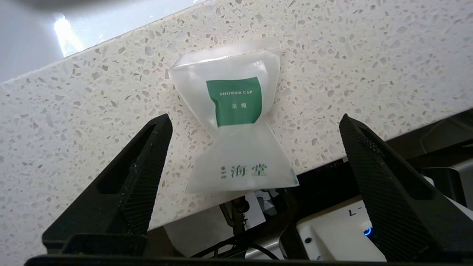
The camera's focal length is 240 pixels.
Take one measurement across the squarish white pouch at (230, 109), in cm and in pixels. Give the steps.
Physical span: about 8.5 cm
Endpoints: (222, 47), (242, 190)
Span in the image = sqrt((242 - 222)^2 + (190 - 47)^2) = 144 px
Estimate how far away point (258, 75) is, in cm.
13.5
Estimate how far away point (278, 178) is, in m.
0.137
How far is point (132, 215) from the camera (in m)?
0.078
